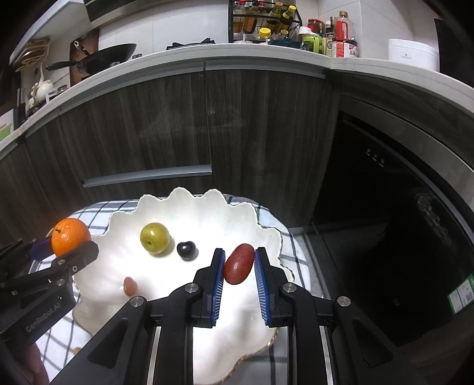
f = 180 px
The reddish oval fruit near (238, 268) width in m? Return JSON.
Answer:
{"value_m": 0.016}
So how far away from us is the small red fruit near (130, 286) in this picture in m? Return JSON.
Answer:
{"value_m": 0.205}
Please determine how far apart the green fruit near (155, 237) and the small red fruit near (130, 286) are. Report lengths in m. Return JSON.
Answer:
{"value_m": 0.082}
So how far away from us is the reddish oval fruit near (238, 268) in this picture in m? Return JSON.
Answer:
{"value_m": 0.104}
